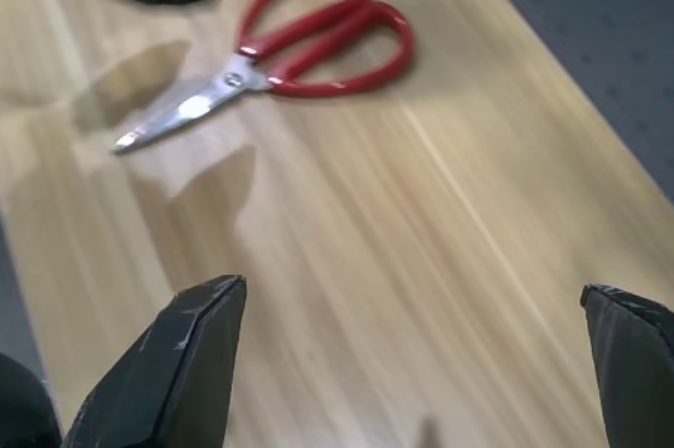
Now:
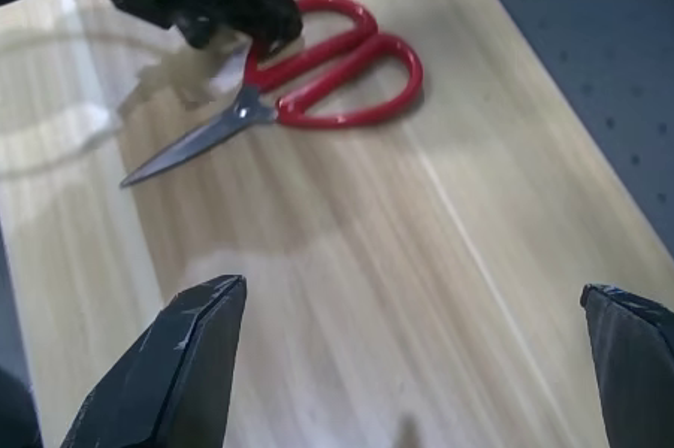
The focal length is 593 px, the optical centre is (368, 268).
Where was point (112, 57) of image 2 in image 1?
[93, 34]
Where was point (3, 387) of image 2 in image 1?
[16, 375]
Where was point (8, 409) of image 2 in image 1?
[22, 397]
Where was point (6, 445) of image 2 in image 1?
[24, 433]
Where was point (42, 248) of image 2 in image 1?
[38, 217]
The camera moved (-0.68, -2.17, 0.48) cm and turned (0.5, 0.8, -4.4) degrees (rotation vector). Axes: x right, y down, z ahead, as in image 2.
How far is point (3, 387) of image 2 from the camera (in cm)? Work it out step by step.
Match in image 1: (16, 375)
Lens distortion: small
With the camera's turn undone = (16, 375) rotated by (-0.5, -0.8, 4.4) degrees = (-3, 353)
Shift in y = 353 - 387 = -34 px
Pixels from centre = 353 - 268 = 85 px
Depth = (focal length · move down - pixels from centre · move ahead) / shift = (593 · (-2.17) - 85 · 0.48) / (-34) = (-1286.81 - 40.8) / (-34) = -1327.61 / (-34) = 39.0 cm
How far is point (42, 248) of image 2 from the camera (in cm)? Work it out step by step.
Match in image 1: (38, 217)
Lens distortion: small
With the camera's turn undone = (38, 217) rotated by (-0.5, -0.8, 4.4) degrees = (32, 196)
Shift in y = 196 - 248 = -52 px
Pixels from centre = 196 - 268 = -72 px
Depth = (focal length · move down - pixels from centre · move ahead) / shift = (593 · (-2.17) - (-72) · 0.48) / (-52) = (-1286.81 - (-34.56)) / (-52) = -1252.25 / (-52) = 24.1 cm
